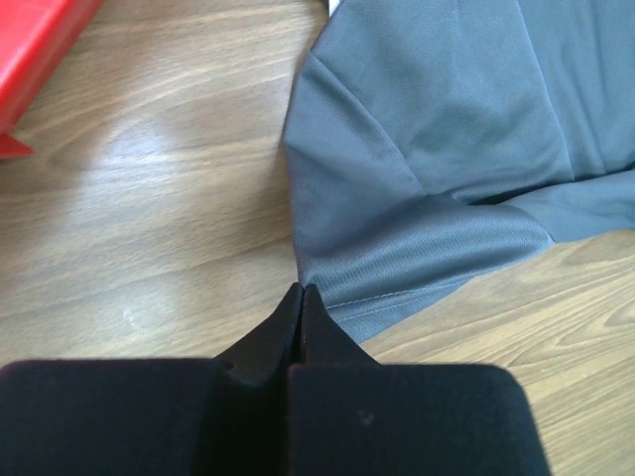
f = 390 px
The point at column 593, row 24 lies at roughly 240mm from the camera.
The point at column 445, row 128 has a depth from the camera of 232mm.
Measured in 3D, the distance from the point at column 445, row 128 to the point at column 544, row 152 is 78mm.
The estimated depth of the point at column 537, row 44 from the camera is 234mm.
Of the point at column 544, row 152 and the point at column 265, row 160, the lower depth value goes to the point at column 265, row 160.
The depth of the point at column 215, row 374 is 36mm.
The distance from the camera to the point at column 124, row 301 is 198mm.
